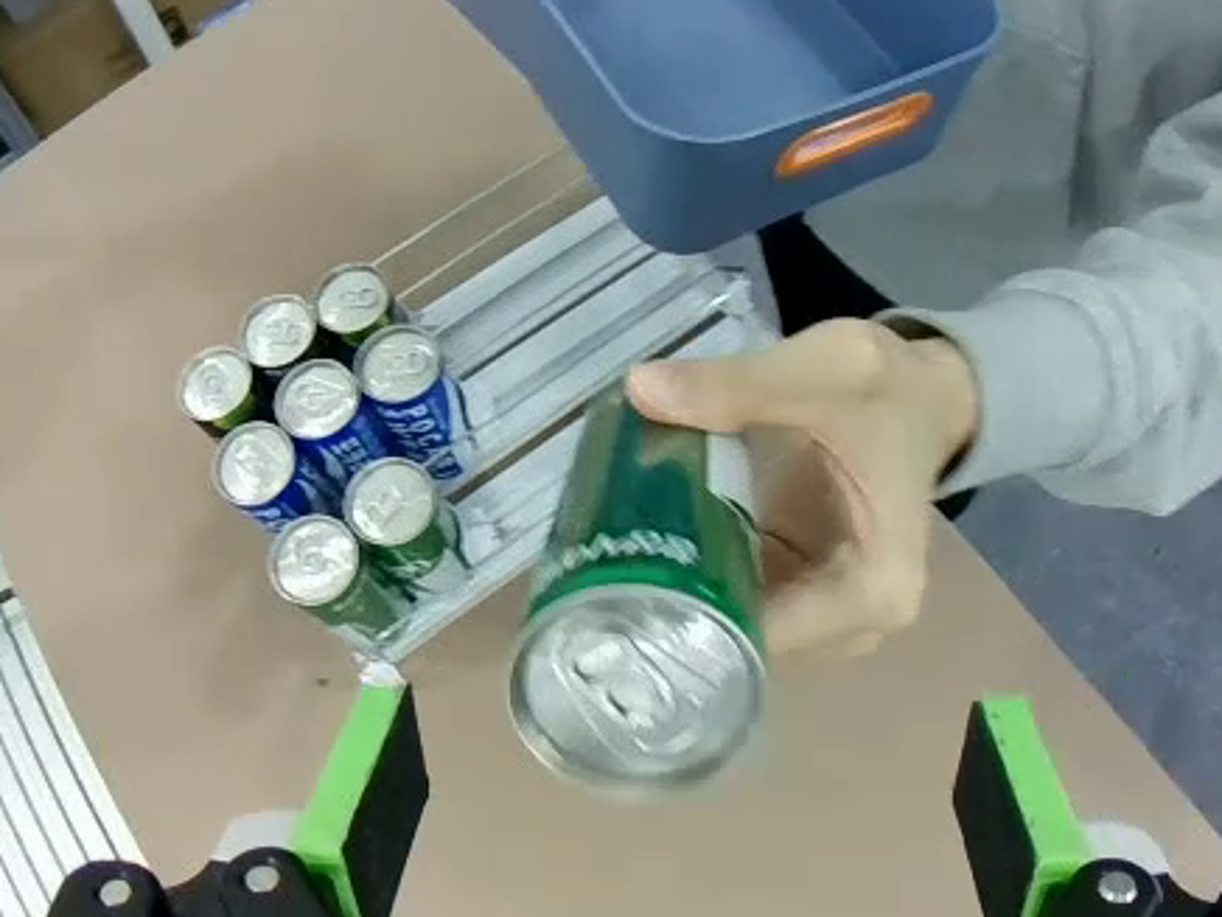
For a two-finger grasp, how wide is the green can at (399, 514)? Approx. 5.0 cm.
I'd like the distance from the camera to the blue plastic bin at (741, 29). Approx. 53.4 cm.
